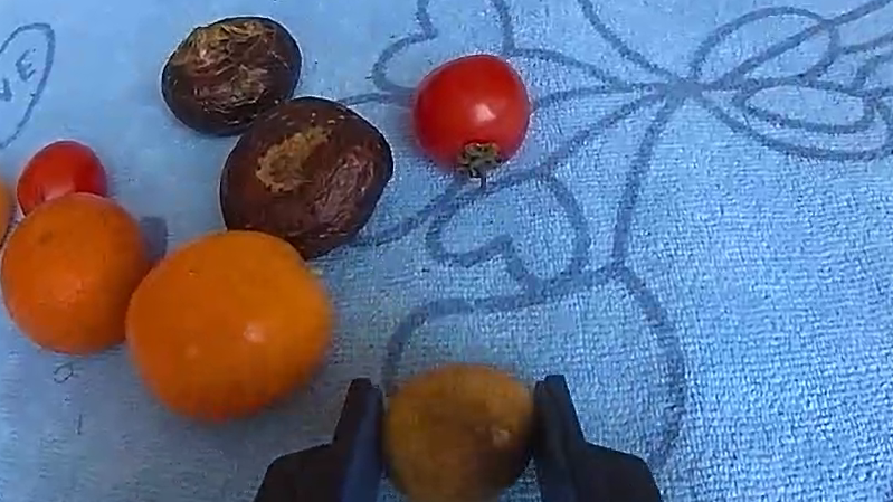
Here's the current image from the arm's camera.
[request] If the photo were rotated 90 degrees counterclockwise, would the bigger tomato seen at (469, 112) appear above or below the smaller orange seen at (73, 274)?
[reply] above
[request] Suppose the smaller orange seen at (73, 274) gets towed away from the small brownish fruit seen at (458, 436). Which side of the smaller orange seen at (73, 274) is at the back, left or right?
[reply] right
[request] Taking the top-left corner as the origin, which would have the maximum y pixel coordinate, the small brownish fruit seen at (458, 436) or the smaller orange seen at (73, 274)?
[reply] the small brownish fruit
